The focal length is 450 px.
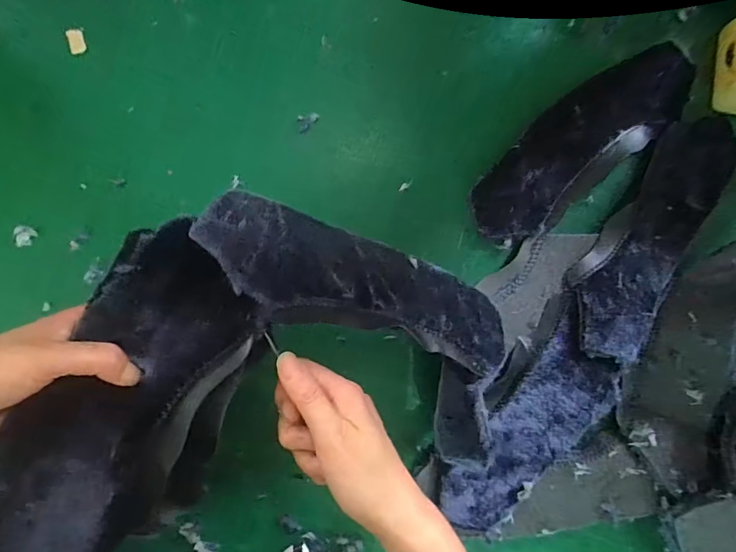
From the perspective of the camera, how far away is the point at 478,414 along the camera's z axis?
15.30 inches

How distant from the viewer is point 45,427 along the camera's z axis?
256 mm

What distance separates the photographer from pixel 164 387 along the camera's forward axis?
11.01 inches

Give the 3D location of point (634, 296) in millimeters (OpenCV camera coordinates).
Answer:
(282, 22, 475)

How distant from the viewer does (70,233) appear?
0.442m

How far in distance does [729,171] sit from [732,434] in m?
0.283

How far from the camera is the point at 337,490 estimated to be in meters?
0.258

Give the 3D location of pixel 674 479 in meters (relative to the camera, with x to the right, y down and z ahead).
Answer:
(0.320, 0.212, 0.468)

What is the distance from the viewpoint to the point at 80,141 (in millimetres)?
447

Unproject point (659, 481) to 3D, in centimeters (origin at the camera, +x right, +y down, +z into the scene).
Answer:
(30.5, 21.6, 47.0)

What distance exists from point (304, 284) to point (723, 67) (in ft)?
1.740

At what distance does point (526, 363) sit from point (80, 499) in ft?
1.296

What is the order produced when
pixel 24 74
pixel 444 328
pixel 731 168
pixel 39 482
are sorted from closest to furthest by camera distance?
pixel 39 482 < pixel 444 328 < pixel 24 74 < pixel 731 168

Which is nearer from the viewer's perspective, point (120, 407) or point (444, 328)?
point (120, 407)

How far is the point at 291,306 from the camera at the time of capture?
0.305m

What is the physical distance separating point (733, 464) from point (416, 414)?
315 millimetres

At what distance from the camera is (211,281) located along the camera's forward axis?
283 millimetres

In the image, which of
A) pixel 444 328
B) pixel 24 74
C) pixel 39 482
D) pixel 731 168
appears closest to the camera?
pixel 39 482

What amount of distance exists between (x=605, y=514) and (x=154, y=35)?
0.687 meters

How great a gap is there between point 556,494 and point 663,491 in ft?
0.365

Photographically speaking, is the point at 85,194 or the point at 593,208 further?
the point at 593,208

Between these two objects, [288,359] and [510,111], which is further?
[510,111]

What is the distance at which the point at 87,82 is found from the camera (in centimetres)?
44.8
